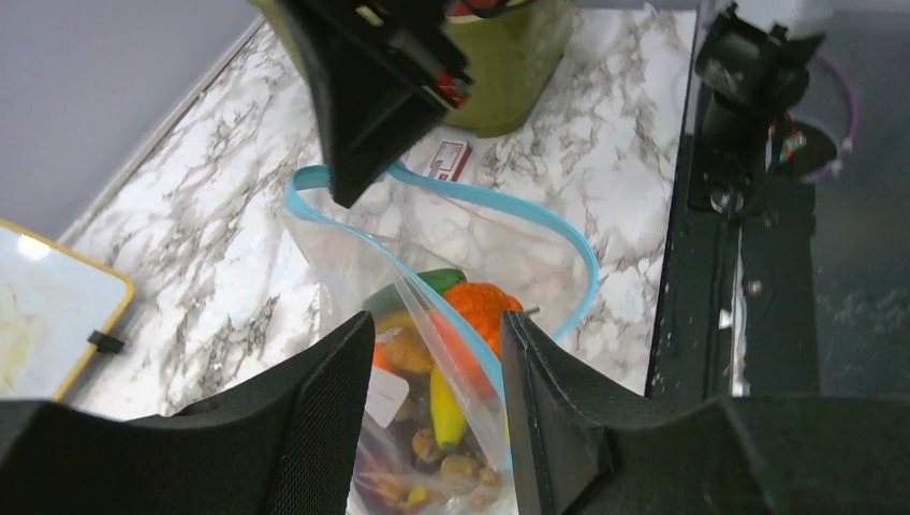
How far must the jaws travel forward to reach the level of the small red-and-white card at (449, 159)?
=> around 35.5 centimetres
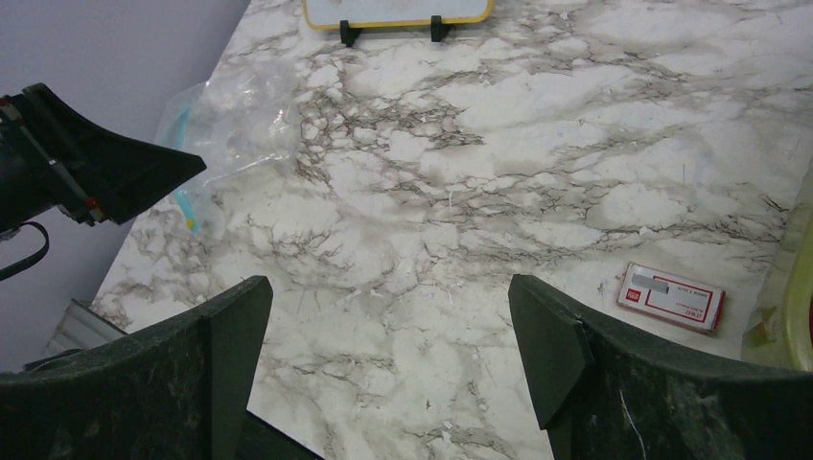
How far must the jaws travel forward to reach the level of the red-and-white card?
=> around 9.1 centimetres
